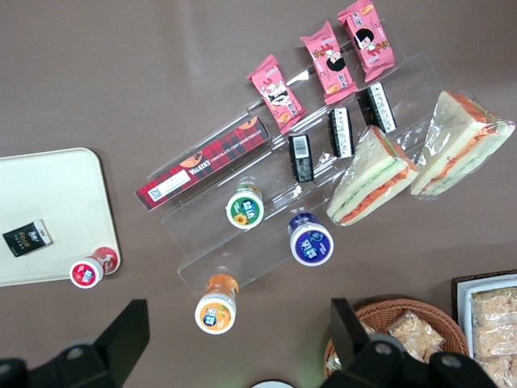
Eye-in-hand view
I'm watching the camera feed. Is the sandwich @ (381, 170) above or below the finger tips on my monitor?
above
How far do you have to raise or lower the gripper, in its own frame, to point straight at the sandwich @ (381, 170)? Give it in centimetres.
up: 5.4cm
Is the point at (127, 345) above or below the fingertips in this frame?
below
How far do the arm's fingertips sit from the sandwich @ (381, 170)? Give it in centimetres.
27.9cm
